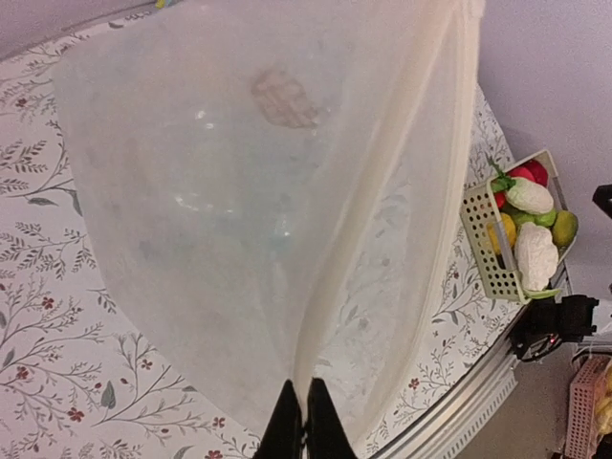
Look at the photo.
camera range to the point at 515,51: 53.7 centimetres
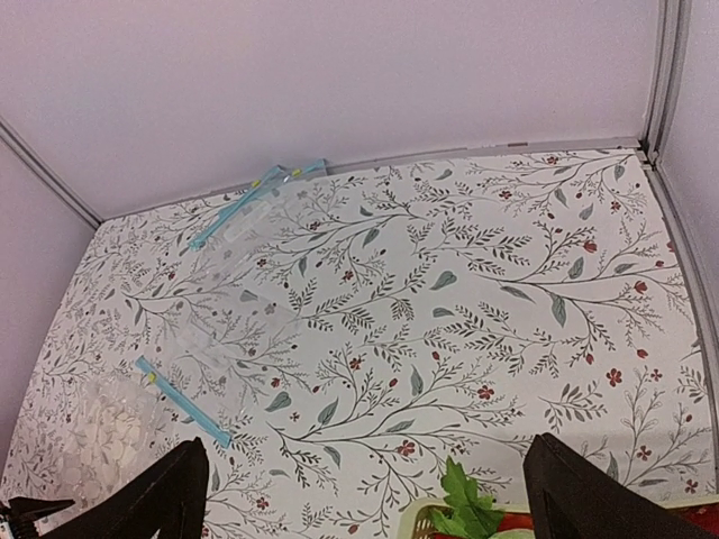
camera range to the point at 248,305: 48.9 centimetres
